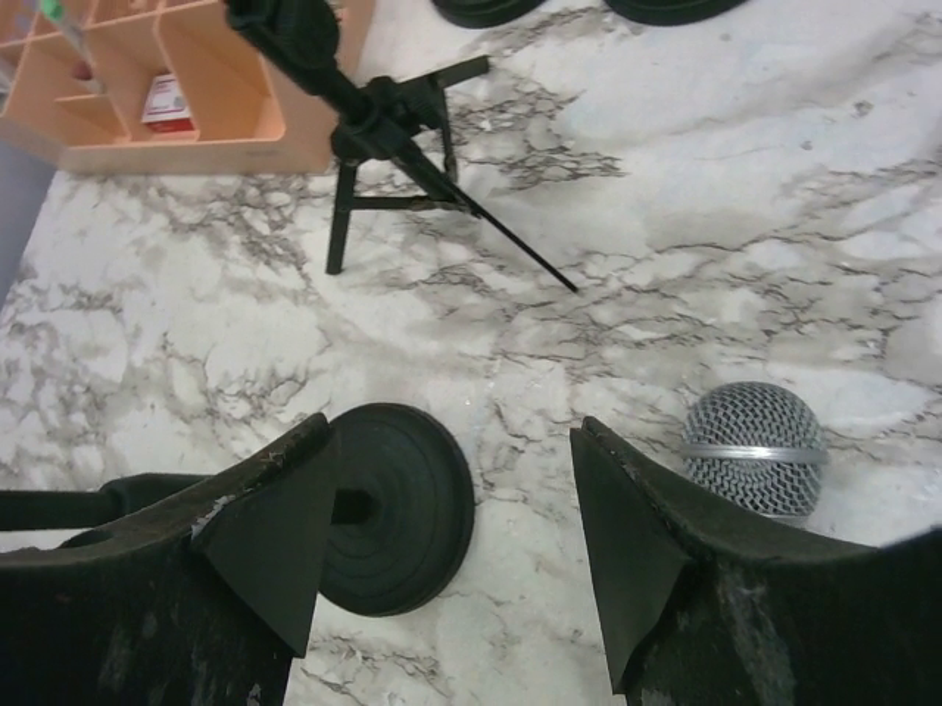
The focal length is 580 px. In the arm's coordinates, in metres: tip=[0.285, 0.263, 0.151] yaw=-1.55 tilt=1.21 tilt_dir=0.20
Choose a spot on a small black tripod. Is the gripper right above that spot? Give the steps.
Small black tripod: at (390, 133)
Spot straight below the gripper: (593, 475)
Error right in the picture ≈ -0.050 m
Error up in the picture ≈ 0.139 m
Picture right, in the arm's axes = (cos(yaw), sin(yaw)) = (cos(-1.55), sin(-1.55)) = (0.021, -1.000)
Picture up, in the arm's axes = (-sin(yaw), cos(yaw)) = (1.000, 0.021)
Move = error right · picture right + error up · picture up = -0.050 · (0.021, -1.000) + 0.139 · (1.000, 0.021) = (0.138, 0.053) m
Target = tip + move = (0.285, 0.263) + (0.138, 0.053) = (0.423, 0.316) m
Length of the move = √(0.138² + 0.053²) = 0.148 m
Lined up (within 0.02 m)? 0.148 ≥ 0.02, so no
